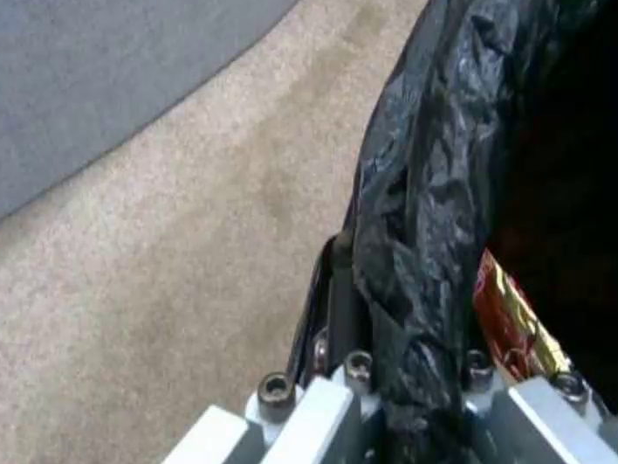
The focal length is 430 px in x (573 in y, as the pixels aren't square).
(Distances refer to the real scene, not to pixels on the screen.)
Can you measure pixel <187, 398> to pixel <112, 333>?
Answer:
9 cm
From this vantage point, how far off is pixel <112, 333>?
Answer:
44 cm
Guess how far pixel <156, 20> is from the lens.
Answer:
48 cm
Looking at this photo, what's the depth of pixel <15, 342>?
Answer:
43 cm
